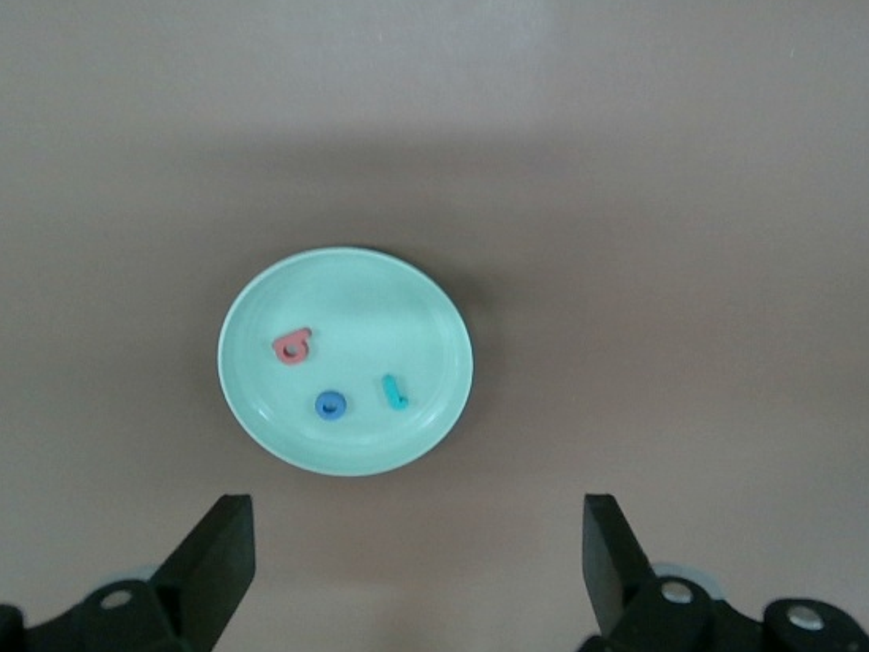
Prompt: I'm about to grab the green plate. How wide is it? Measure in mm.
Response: 198 millimeters.

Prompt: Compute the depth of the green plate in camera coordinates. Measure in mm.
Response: 514 millimeters.

